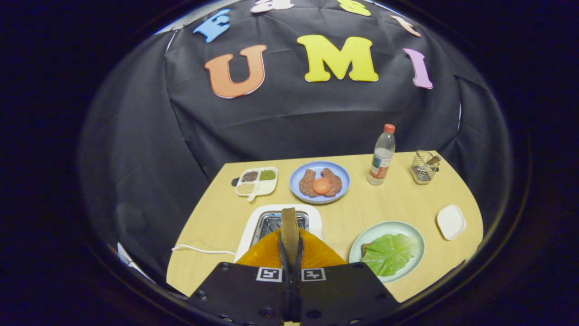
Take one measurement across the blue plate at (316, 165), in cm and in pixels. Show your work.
Physical size: about 20.2 cm
Edges: (290, 182), (349, 182)
Size in the image = 349 - 290 = 59 px
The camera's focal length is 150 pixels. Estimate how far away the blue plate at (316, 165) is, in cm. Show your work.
Distance = focal length * physical size / size in the image = 150 * 20.2 / 59 = 51.4 cm
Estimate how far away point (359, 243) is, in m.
0.263
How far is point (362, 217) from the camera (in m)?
0.344
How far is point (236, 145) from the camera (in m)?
0.712
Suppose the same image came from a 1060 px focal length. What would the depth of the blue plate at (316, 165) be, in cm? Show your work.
Distance = focal length * physical size / size in the image = 1060 * 20.2 / 59 = 362.9 cm
